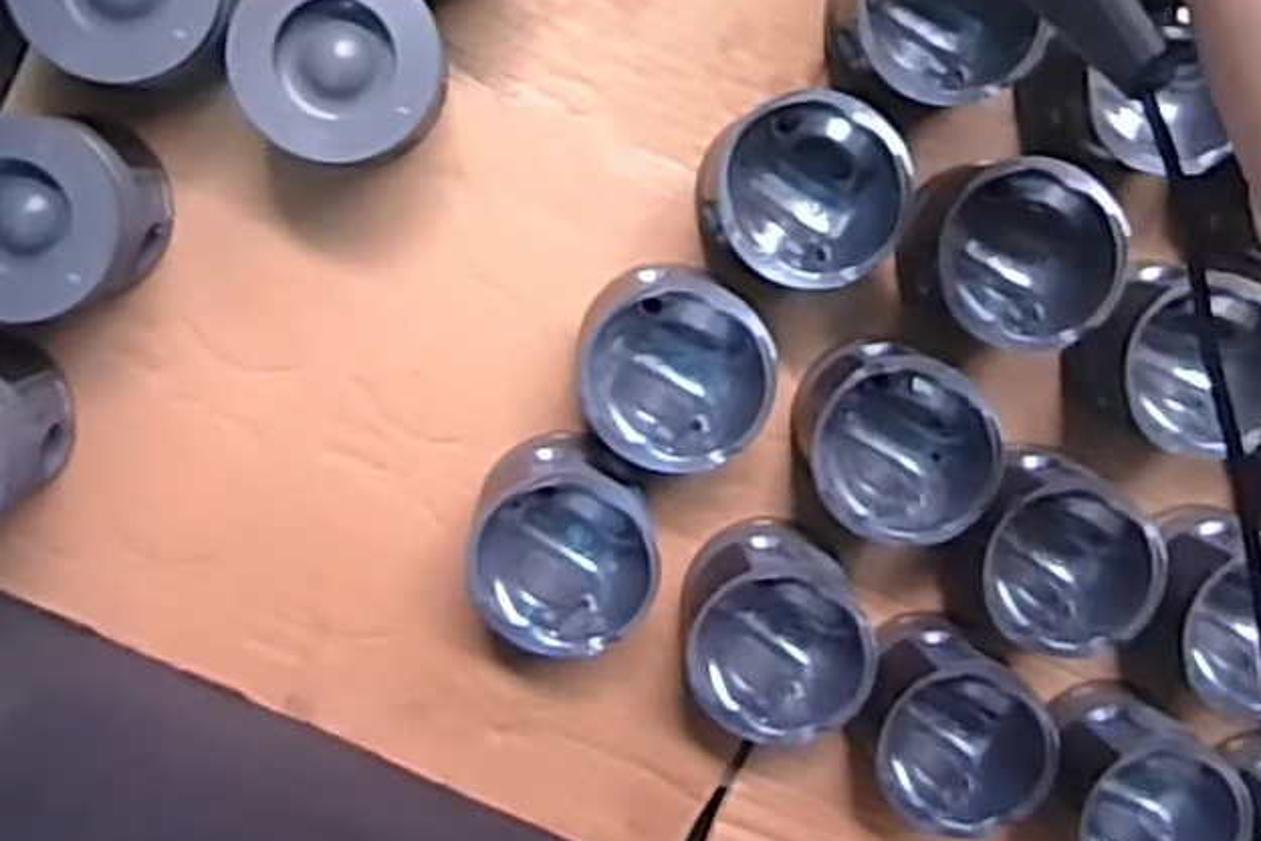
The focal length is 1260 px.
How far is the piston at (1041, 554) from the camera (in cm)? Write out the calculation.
Endpoints: (979, 518), (1151, 622)
Real size: about 9.6 cm
Size in the image = sqrt((1151 - 979)^2 + (622 - 518)^2) = 201 px
Distance from the camera = focal length * real size / size in the image = 1260 * 9.6 / 201 = 60.2 cm
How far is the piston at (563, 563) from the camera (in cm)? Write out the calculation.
Endpoints: (563, 437), (563, 663)
Real size: about 10.6 cm
Size in the image = 663 - 437 = 226 px
Distance from the camera = focal length * real size / size in the image = 1260 * 10.6 / 226 = 59.1 cm
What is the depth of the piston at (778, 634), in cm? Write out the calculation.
Endpoints: (778, 523), (778, 749)
Real size: about 10.8 cm
Size in the image = 749 - 523 = 226 px
Distance from the camera = focal length * real size / size in the image = 1260 * 10.8 / 226 = 60.2 cm
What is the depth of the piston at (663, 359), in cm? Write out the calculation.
Endpoints: (675, 266), (675, 479)
Real size: about 9.9 cm
Size in the image = 479 - 266 = 213 px
Distance from the camera = focal length * real size / size in the image = 1260 * 9.9 / 213 = 58.6 cm
